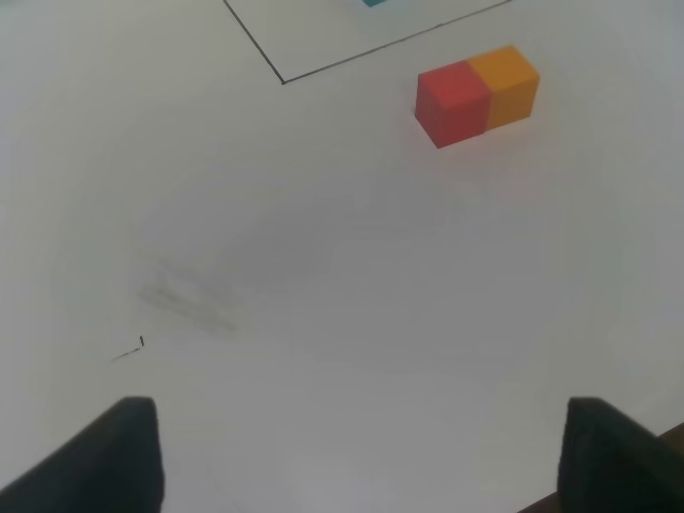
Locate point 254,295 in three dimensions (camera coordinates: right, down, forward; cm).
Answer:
(-5.4, 2.6, 40.6)

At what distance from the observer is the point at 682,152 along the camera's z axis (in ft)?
1.49

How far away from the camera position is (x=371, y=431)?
350mm

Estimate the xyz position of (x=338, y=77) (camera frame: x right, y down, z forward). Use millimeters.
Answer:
(-2, -141, 523)

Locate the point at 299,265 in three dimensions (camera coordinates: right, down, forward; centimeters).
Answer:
(-2.6, 0.8, 41.8)

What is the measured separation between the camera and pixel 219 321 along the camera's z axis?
1.301 ft

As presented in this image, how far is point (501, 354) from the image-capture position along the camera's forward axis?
0.37 m

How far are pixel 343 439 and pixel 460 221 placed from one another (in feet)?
0.54

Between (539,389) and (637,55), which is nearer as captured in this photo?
(539,389)

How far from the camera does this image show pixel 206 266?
1.382 feet

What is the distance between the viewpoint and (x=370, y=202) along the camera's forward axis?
0.45 meters

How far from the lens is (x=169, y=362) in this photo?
0.38 m

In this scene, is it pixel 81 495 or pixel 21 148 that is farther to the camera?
pixel 21 148

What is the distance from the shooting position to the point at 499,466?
0.34 m

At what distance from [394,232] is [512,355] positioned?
0.11 meters

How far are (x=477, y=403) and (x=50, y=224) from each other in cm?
30.6

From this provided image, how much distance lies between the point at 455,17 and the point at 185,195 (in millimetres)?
280

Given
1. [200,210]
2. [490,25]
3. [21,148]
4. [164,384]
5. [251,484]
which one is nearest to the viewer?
[251,484]

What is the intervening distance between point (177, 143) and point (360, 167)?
0.14 m

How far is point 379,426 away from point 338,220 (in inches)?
5.74

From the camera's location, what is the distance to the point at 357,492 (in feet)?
1.09

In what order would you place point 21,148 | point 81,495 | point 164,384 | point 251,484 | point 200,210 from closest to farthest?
point 81,495 → point 251,484 → point 164,384 → point 200,210 → point 21,148

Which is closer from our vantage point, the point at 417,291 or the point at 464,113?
the point at 417,291
